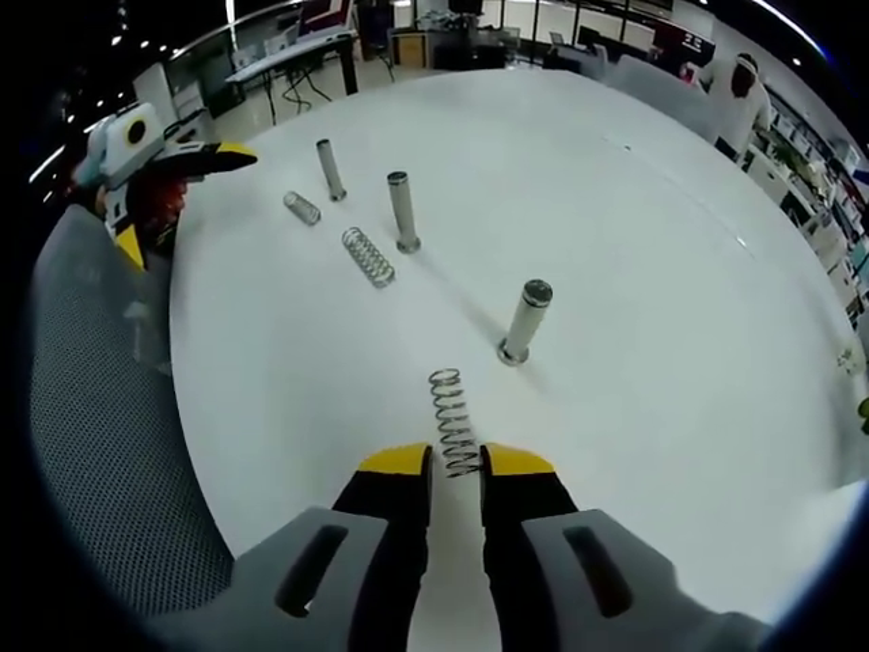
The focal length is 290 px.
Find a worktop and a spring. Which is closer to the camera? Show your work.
Worktop: at (652, 270), depth ≈ 18.5 cm
Spring: at (448, 408), depth ≈ 14.0 cm
Depths: 14.0 < 18.5
Answer: spring
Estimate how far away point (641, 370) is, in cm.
14.4
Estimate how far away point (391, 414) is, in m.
0.14
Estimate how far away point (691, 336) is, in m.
0.15
